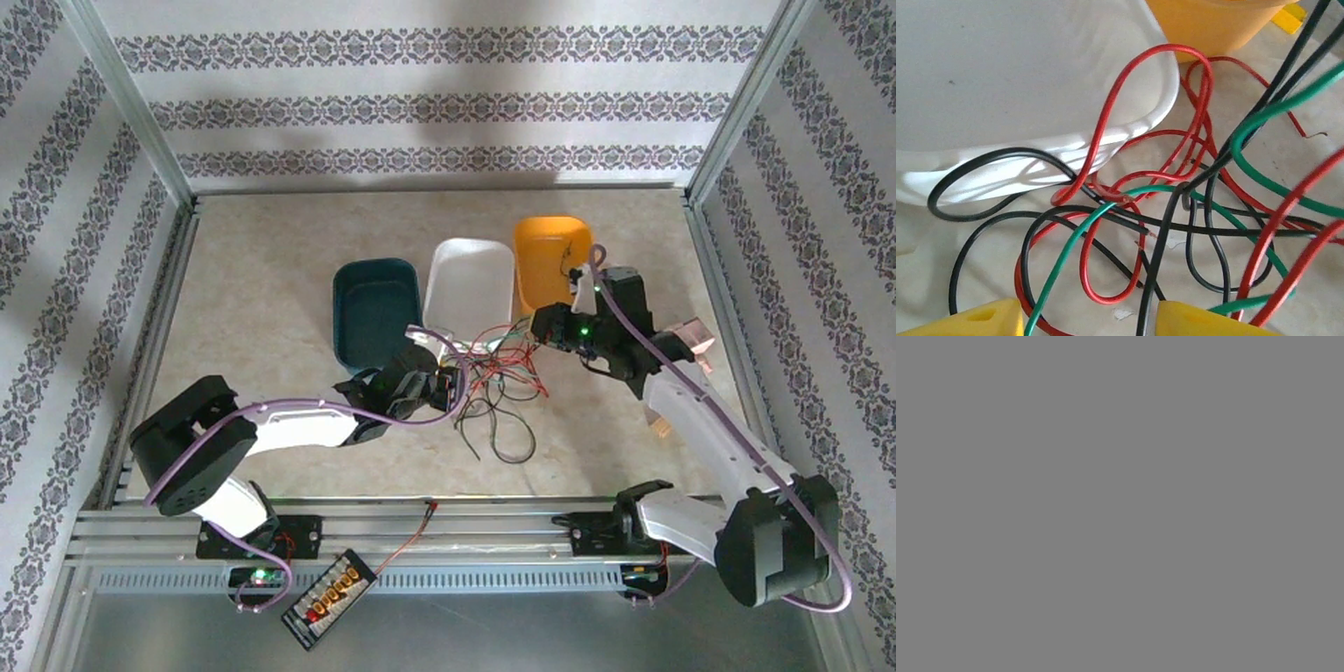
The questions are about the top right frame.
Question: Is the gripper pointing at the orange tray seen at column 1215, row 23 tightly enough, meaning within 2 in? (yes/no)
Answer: No

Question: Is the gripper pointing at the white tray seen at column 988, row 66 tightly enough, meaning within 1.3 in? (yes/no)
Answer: No

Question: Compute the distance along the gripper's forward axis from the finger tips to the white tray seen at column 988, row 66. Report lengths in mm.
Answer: 155 mm

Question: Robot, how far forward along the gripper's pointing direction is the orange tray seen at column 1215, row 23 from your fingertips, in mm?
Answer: 180 mm

